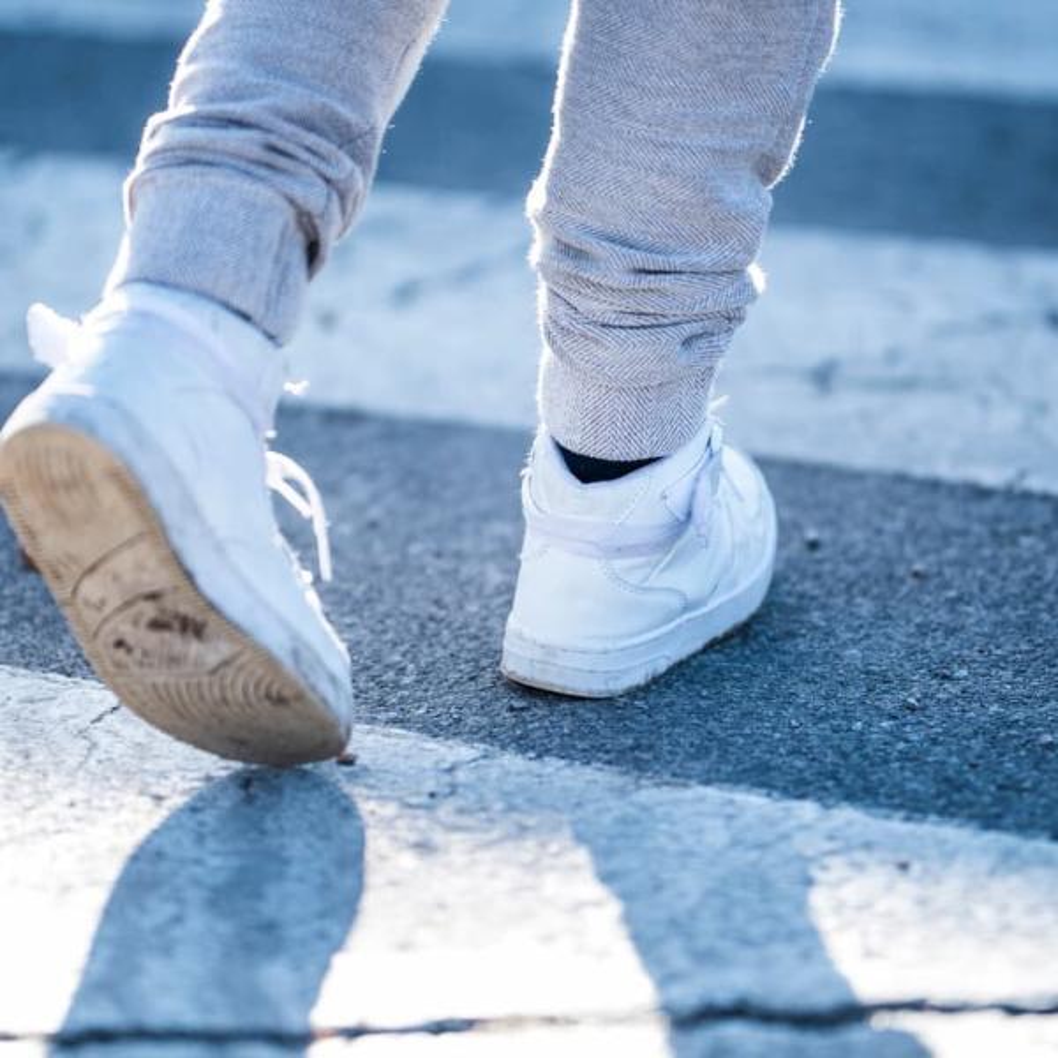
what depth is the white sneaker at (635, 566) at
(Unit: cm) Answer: The white sneaker at (635, 566) has a depth from the camera of 168.0 centimeters.
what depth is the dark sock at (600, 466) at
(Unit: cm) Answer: The dark sock at (600, 466) has a depth from the camera of 166.9 centimeters.
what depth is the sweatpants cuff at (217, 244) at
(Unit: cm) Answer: The sweatpants cuff at (217, 244) has a depth from the camera of 147.9 centimeters.
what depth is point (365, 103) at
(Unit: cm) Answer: Point (365, 103) has a depth from the camera of 153.6 centimeters.
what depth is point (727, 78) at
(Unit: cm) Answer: Point (727, 78) has a depth from the camera of 155.2 centimeters.
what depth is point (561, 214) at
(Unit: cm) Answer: Point (561, 214) has a depth from the camera of 157.9 centimeters.
